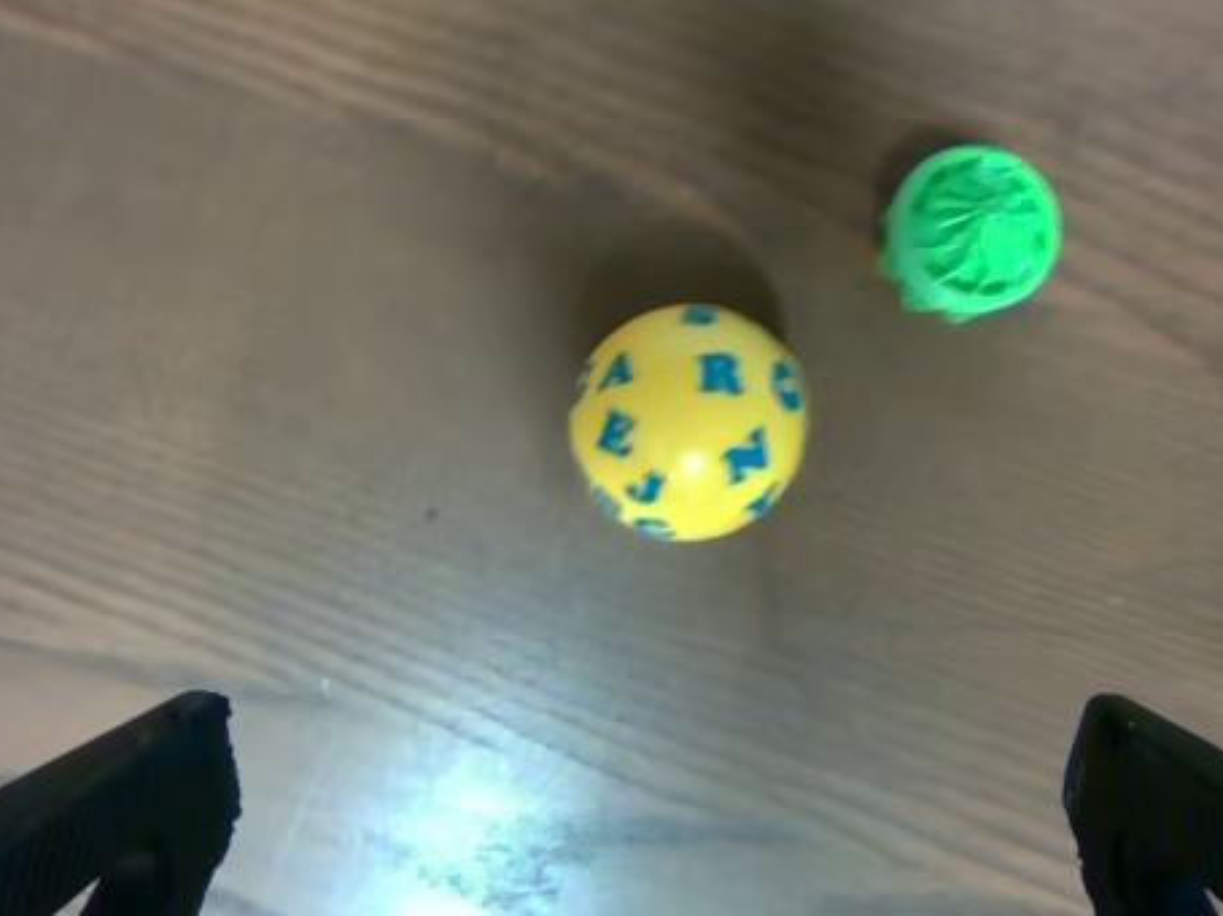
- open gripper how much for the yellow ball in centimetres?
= 6.3
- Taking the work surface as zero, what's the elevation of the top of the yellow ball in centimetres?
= 6.5
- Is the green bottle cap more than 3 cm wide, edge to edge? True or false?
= True
